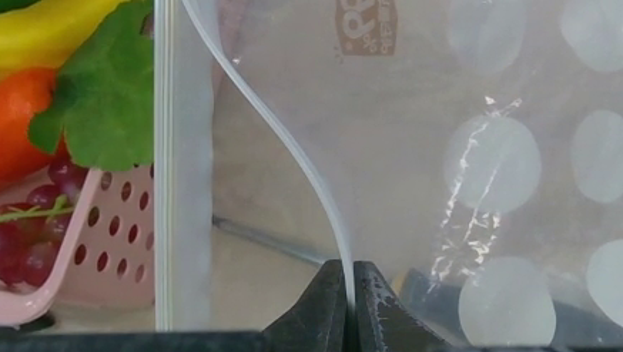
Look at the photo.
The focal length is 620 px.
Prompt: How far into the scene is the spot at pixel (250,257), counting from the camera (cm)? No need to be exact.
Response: 30 centimeters

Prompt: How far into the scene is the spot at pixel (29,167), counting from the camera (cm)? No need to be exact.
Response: 30 centimeters

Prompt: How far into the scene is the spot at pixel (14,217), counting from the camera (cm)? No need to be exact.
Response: 27 centimeters

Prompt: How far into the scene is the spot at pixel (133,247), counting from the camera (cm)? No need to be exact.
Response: 26 centimeters

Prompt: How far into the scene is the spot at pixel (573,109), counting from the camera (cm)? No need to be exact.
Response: 25 centimeters

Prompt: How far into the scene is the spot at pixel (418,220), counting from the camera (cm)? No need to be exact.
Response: 27 centimeters

